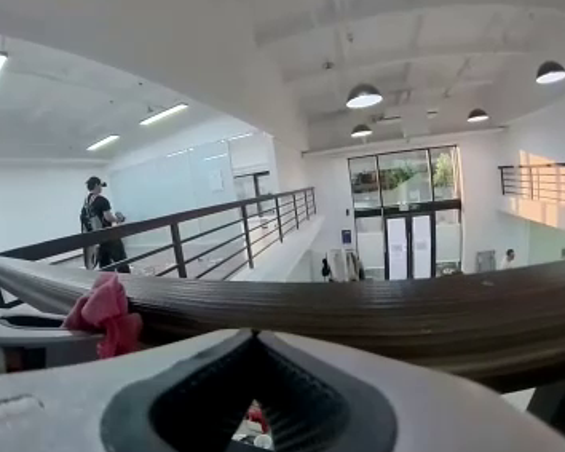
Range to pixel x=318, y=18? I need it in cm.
roughly 296.6 cm

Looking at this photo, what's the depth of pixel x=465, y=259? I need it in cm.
roughly 673.1 cm

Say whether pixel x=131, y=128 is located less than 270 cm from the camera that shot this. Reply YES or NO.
NO

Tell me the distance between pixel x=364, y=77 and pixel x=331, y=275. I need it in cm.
roughly 568.9 cm

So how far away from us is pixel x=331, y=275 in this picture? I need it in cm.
roughly 766.6 cm

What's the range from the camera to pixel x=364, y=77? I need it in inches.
roughly 191.2 in

